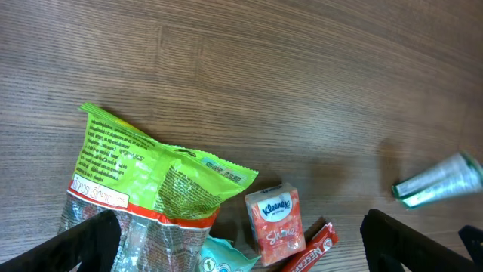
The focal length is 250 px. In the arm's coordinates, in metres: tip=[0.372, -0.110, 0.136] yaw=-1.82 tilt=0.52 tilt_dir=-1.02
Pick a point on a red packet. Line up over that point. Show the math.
Red packet: pixel (272, 203)
Where the gripper would land: (190, 166)
Offset right in the picture ≈ 0.083 m
Offset up in the picture ≈ -0.046 m
Picture right, in the arm's axes = (cos(yaw), sin(yaw)) = (cos(-1.82), sin(-1.82)) = (-0.247, -0.969)
Picture up, in the arm's axes = (-sin(yaw), cos(yaw)) = (0.969, -0.247)
Move = offset right · picture right + offset up · picture up = 0.083 · (-0.247, -0.969) + (-0.046) · (0.969, -0.247) = (-0.065, -0.069) m
Target = tip + move = (0.372, -0.110) + (-0.065, -0.069) = (0.307, -0.179) m
Length of the move = √((-0.065)² + (-0.069)²) = 0.095 m
Already lined up (within 0.02 m)? 0.095 ≥ 0.02, so no
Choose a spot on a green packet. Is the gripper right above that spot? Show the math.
Green packet: pixel (163, 181)
Where the gripper would land: (190, 166)
Offset right in the picture ≈ -0.022 m
Offset up in the picture ≈ -0.009 m
Picture right, in the arm's axes = (cos(yaw), sin(yaw)) = (cos(-1.82), sin(-1.82)) = (-0.247, -0.969)
Picture up, in the arm's axes = (-sin(yaw), cos(yaw)) = (0.969, -0.247)
Move = offset right · picture right + offset up · picture up = -0.022 · (-0.247, -0.969) + (-0.009) · (0.969, -0.247) = (-0.003, 0.024) m
Target = tip + move = (0.372, -0.110) + (-0.003, 0.024) = (0.369, -0.086) m
Length of the move = √((-0.003)² + 0.024²) = 0.024 m
Lined up (within 0.02 m)? 0.024 ≥ 0.02, so no
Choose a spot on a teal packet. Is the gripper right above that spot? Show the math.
Teal packet: pixel (222, 259)
Where the gripper would land: (190, 166)
Offset right in the picture ≈ 0.031 m
Offset up in the picture ≈ -0.095 m
Picture right, in the arm's axes = (cos(yaw), sin(yaw)) = (cos(-1.82), sin(-1.82)) = (-0.247, -0.969)
Picture up, in the arm's axes = (-sin(yaw), cos(yaw)) = (0.969, -0.247)
Move = offset right · picture right + offset up · picture up = 0.031 · (-0.247, -0.969) + (-0.095) · (0.969, -0.247) = (-0.100, -0.007) m
Target = tip + move = (0.372, -0.110) + (-0.100, -0.007) = (0.272, -0.117) m
Length of the move = √((-0.100)² + (-0.007)²) = 0.100 m
Lined up (within 0.02 m)? 0.100 ≥ 0.02, so no
